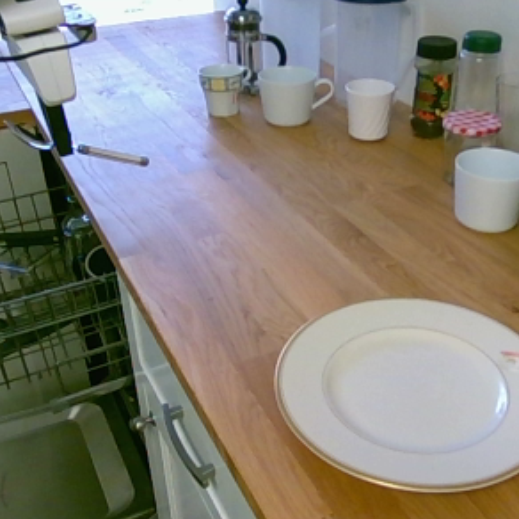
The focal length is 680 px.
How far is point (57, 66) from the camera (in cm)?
74.6
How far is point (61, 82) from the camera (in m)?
0.755
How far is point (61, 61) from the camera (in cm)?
74.6
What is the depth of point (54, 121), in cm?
85.4
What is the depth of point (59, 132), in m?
0.867
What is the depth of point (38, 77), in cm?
74.1
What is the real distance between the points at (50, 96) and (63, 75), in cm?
2.7
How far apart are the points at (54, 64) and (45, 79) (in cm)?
1.8
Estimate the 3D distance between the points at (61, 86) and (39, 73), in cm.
2.5
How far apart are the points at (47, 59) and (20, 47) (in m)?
0.028
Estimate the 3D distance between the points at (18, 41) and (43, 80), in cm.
4.5
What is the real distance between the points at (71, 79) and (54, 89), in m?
0.023
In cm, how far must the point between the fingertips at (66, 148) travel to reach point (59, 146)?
1.6
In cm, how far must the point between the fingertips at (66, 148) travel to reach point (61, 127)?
3.8
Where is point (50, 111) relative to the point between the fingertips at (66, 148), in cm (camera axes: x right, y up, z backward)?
-0.2, 3.7, 5.2
